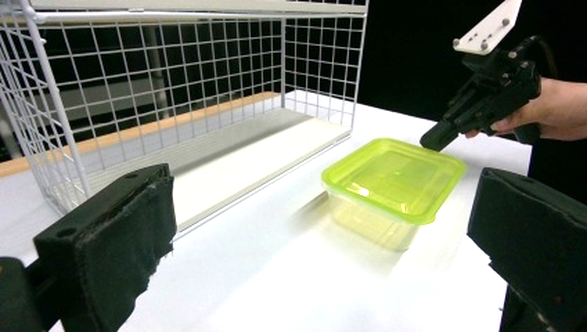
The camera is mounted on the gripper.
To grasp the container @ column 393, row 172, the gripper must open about 114 mm.
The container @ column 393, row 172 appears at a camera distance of 358 mm.
